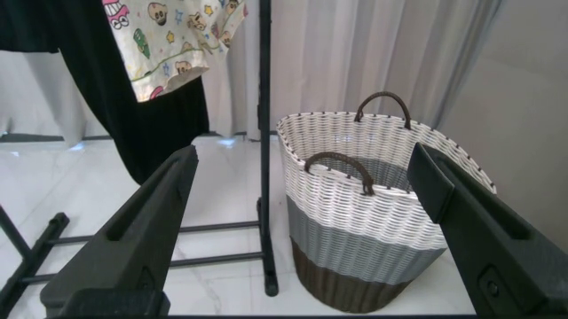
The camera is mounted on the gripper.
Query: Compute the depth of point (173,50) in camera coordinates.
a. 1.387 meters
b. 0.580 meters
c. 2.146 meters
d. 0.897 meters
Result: b
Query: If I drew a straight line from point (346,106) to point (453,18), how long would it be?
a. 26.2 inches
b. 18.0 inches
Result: a
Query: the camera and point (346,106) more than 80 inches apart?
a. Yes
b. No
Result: b
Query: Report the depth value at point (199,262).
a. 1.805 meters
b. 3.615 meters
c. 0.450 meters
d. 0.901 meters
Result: d
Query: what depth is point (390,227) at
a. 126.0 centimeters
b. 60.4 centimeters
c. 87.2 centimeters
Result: b
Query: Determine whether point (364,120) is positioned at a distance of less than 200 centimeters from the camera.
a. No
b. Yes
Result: b
